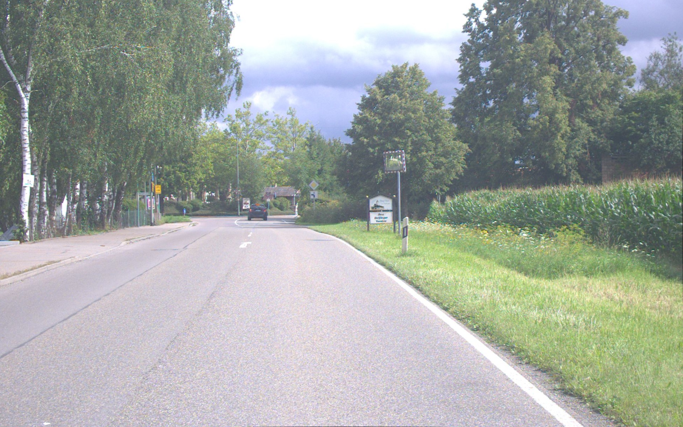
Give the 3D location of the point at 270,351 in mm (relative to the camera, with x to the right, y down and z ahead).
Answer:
(-661, 1347, 11647)

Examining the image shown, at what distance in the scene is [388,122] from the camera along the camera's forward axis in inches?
3009

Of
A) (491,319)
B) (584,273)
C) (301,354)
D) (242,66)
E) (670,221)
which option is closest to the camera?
(301,354)

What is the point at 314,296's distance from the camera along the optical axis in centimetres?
1776

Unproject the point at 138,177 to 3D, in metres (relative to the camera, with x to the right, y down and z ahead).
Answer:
(-9.96, -1.58, 60.54)

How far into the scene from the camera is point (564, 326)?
12.9 metres

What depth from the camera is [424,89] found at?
78054 millimetres

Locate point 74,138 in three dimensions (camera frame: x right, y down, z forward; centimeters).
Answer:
(-866, -228, 3979)

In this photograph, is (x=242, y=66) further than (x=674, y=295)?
Yes

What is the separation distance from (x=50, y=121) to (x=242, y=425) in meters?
32.9

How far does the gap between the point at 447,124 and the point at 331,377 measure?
225ft

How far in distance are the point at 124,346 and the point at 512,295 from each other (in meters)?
6.73

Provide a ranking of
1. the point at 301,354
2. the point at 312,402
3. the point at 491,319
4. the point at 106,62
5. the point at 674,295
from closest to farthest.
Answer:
the point at 312,402 → the point at 301,354 → the point at 491,319 → the point at 674,295 → the point at 106,62

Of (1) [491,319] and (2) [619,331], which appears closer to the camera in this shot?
(2) [619,331]

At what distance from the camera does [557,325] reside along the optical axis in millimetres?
13067

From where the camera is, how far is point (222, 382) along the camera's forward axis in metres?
9.76

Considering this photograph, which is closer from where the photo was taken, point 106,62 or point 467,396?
point 467,396

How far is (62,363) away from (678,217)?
20.5 metres

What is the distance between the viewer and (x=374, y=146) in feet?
252

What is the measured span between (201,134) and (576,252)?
35.3 meters

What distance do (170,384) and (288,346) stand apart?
95.2 inches

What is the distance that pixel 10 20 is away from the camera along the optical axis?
133 feet

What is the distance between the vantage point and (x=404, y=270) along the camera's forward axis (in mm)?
23890
